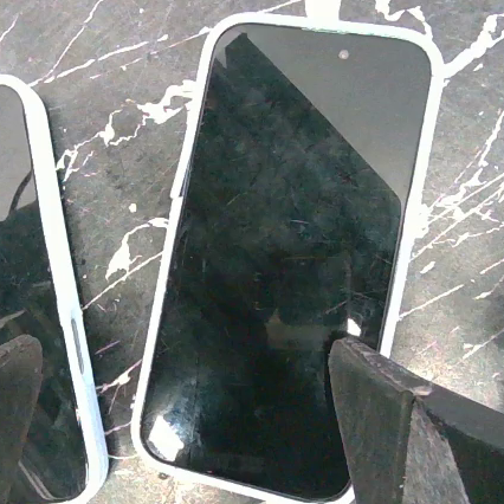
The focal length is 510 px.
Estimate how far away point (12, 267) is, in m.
0.175
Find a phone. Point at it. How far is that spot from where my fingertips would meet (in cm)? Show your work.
Where the fingertips would meet: pixel (183, 347), depth: about 14.9 cm
Phone: pixel (298, 187), depth: about 16.2 cm
Forward = object depth - fingertip depth = 16.2 - 14.9 = 1.3 cm
Right of the fingertips: about 3.6 cm
Down from the fingertips: about -4.9 cm
Distance = sqrt(forward^2 + right^2 + down^2) = sqrt(1.3^2 + 3.6^2 + (-4.9)^2) = 6.2 cm
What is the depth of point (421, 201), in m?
0.166
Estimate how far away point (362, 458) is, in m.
0.121
